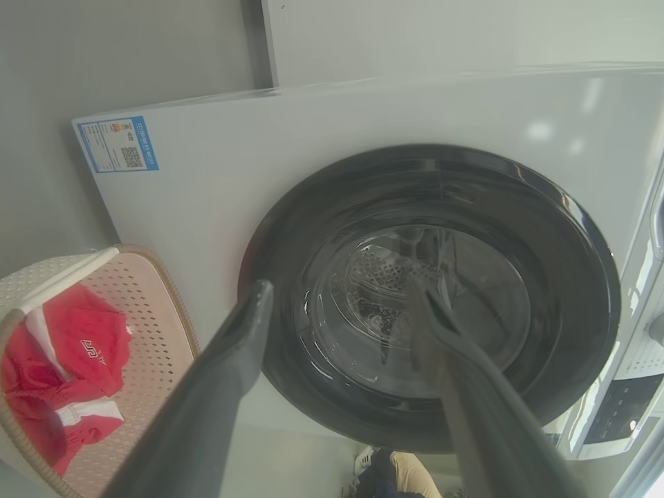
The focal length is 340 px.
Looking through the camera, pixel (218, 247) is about 19.5 in away.
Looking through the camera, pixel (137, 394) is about 20.5 in away.
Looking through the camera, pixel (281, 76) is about 39.5 in away.
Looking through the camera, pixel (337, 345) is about 19.4 in away.
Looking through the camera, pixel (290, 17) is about 36.8 in away.
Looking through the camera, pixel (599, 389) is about 17.7 in away.
